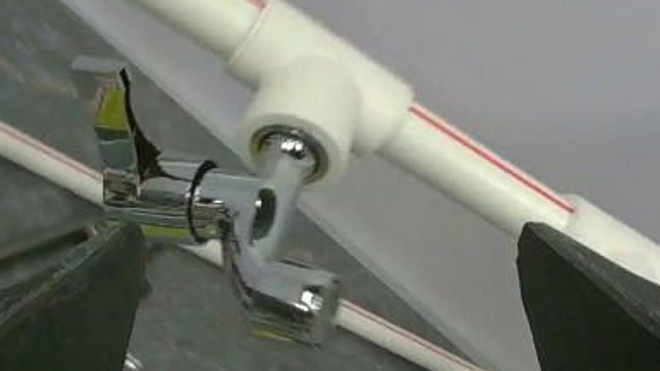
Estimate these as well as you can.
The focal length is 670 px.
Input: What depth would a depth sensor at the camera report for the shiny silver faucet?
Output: About 205 millimeters.
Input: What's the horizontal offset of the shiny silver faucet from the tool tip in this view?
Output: Left 45 millimeters.
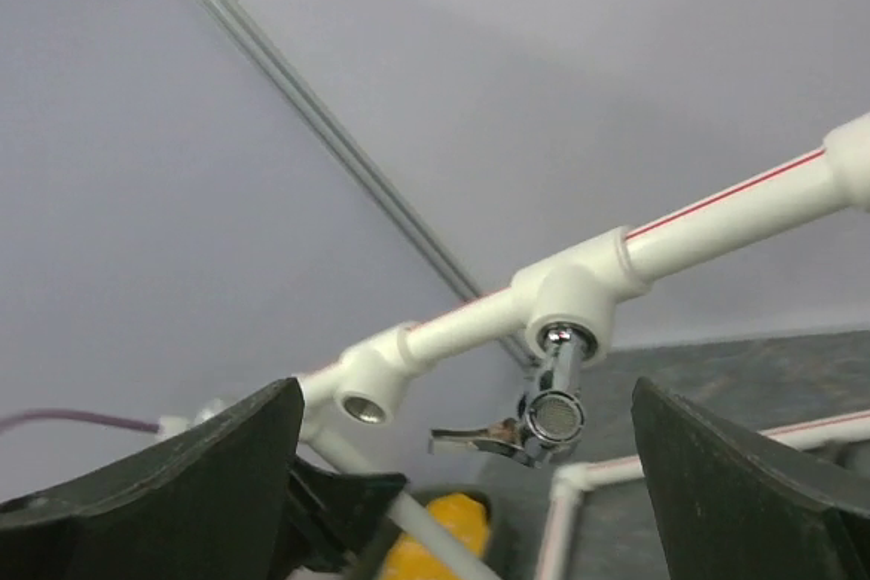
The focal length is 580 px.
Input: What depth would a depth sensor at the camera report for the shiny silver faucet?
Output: About 233 millimeters.
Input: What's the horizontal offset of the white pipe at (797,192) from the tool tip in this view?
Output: Right 124 millimeters.
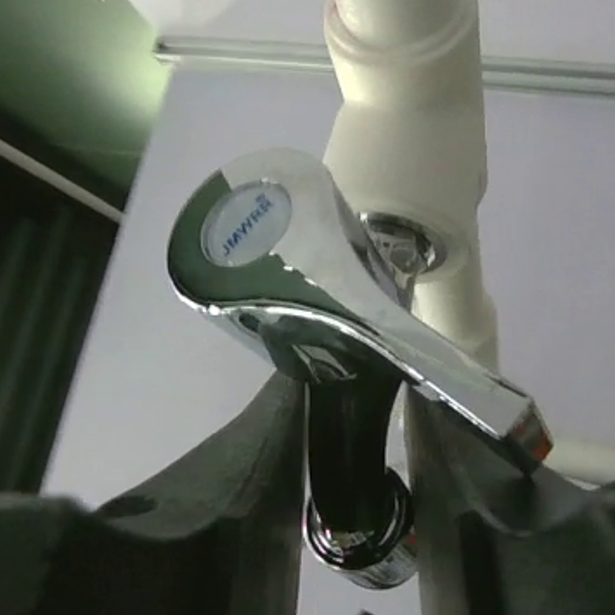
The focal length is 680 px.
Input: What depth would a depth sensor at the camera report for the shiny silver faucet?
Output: About 98 millimeters.
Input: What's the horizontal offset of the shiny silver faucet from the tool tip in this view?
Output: Left 12 millimeters.
